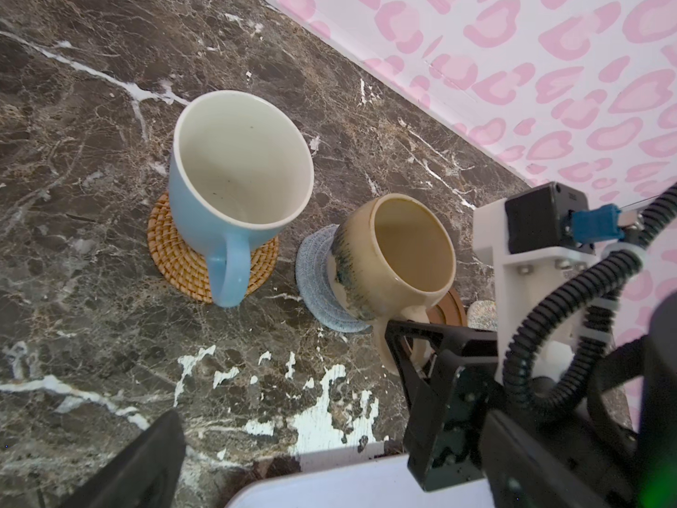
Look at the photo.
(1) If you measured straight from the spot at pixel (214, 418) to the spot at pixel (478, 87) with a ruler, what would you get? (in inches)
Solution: 21.4 inches
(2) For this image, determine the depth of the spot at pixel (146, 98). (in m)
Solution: 0.268 metres
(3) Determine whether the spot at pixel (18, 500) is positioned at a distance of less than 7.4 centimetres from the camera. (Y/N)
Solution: N
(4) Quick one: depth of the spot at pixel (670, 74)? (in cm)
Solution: 45.1 centimetres
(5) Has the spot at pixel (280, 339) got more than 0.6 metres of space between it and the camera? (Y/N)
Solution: N
